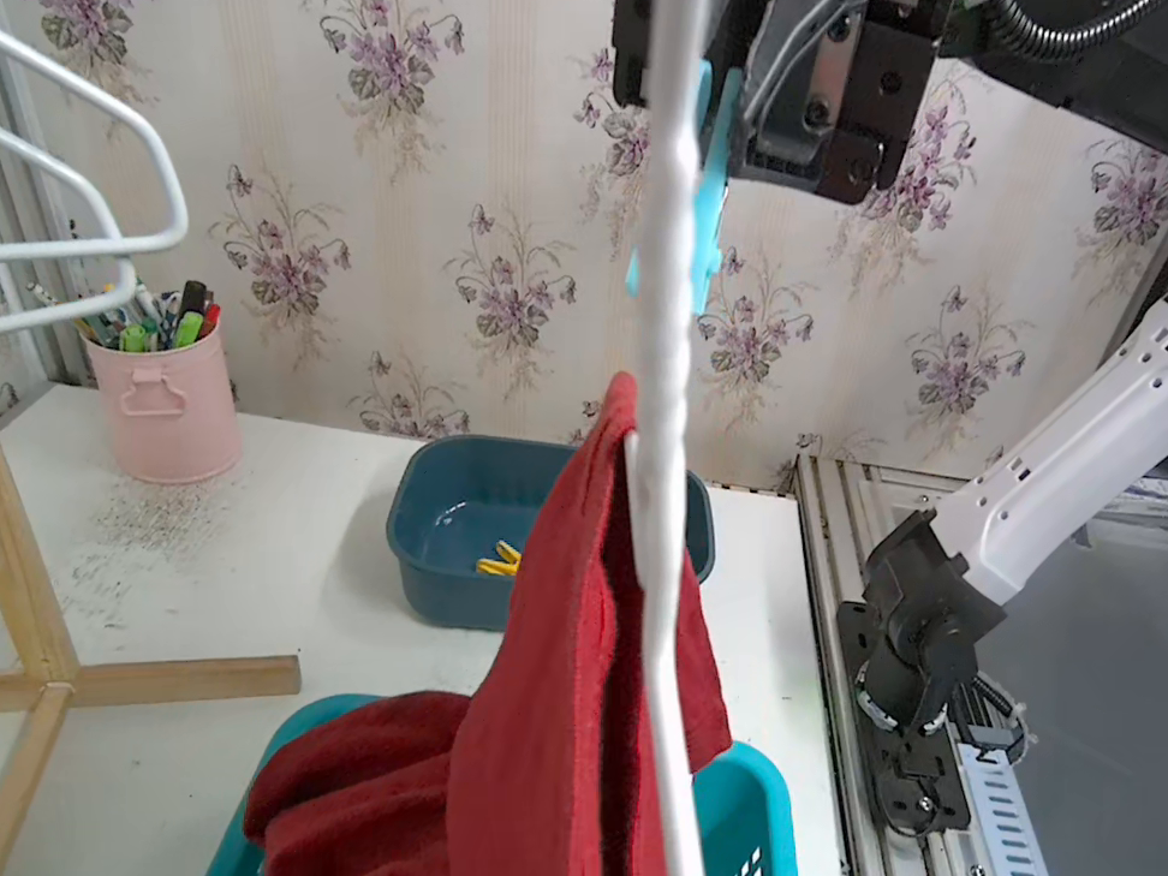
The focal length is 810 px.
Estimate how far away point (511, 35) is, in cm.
65.1
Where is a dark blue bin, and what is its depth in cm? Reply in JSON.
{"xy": [474, 489], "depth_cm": 70.3}
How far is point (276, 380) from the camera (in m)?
0.83
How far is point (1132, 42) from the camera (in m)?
0.33
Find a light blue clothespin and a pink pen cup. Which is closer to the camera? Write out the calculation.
Light blue clothespin: at (731, 94), depth ≈ 20.4 cm
Pink pen cup: at (170, 404), depth ≈ 63.1 cm
Depths: 20.4 < 63.1
Closer: light blue clothespin
